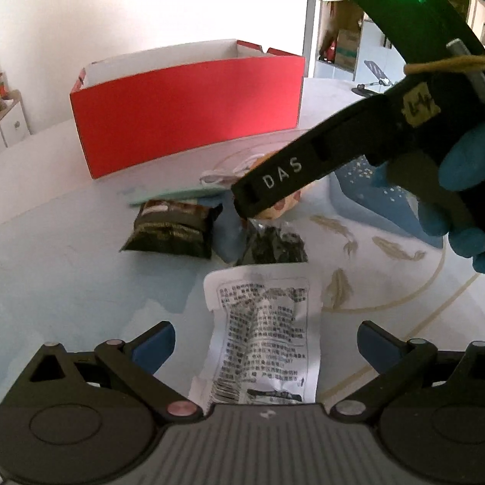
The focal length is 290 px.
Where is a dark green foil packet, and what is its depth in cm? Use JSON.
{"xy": [172, 229], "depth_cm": 18.6}
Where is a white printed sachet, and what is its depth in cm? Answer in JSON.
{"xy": [265, 329], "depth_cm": 14.3}
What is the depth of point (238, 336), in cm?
14.0
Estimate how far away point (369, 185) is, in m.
0.284
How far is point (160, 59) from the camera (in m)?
0.365
